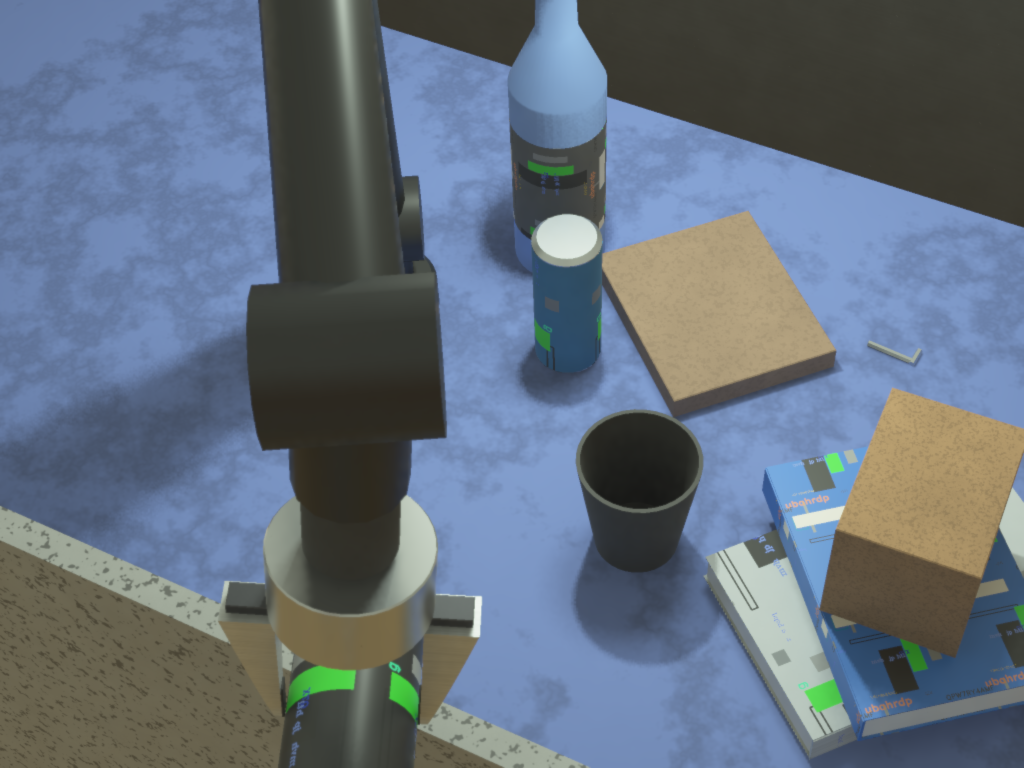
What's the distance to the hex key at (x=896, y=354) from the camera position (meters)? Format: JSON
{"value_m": 1.38}

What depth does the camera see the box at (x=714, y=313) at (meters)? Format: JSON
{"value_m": 1.39}

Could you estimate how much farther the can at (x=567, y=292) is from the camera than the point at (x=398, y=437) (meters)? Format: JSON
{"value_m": 0.63}

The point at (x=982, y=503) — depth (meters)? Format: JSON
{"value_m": 1.11}

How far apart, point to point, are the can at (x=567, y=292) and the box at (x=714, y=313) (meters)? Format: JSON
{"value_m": 0.15}

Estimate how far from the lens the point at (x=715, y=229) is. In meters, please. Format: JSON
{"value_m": 1.45}

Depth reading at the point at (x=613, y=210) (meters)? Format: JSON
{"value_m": 1.50}

